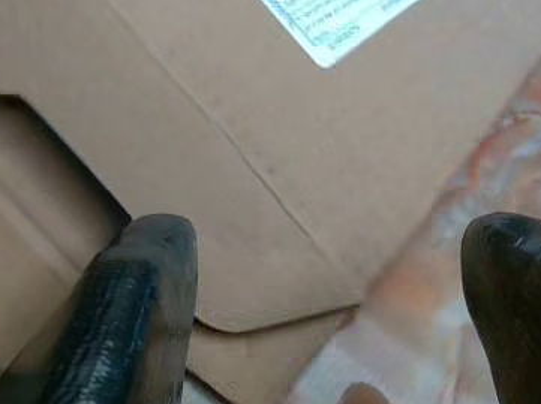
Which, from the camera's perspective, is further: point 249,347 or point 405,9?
point 405,9

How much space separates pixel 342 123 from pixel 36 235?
7.5 centimetres

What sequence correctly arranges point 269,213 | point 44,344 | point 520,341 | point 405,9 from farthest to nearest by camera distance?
point 405,9 → point 269,213 → point 520,341 → point 44,344

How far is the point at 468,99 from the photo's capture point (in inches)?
7.22

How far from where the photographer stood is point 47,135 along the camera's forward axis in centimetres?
11.6

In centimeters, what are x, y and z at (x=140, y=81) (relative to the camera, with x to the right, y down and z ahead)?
(-2.6, -2.4, 12.3)

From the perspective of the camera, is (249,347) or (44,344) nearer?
(44,344)

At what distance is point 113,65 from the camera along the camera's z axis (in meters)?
0.122

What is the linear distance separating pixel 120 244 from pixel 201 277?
0.110ft

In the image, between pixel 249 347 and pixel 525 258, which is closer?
pixel 525 258

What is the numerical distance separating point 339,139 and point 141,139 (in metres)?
0.048

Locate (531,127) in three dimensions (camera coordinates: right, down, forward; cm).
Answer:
(8.0, -2.3, 19.5)

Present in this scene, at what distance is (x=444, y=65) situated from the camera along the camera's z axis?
18.3 centimetres

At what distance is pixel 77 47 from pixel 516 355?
0.096m

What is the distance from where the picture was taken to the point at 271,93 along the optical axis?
5.44 inches

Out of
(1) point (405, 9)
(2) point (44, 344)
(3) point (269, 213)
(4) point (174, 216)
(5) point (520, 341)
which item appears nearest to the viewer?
(2) point (44, 344)

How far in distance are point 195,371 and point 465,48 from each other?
0.137 m

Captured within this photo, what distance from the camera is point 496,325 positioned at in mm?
93

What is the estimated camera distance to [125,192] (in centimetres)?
11.6

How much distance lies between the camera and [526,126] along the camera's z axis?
0.639 feet

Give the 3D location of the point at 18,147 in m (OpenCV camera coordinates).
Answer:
(-0.047, -0.010, 0.112)

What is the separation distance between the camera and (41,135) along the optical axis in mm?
115

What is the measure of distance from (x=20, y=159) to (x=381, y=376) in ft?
0.264
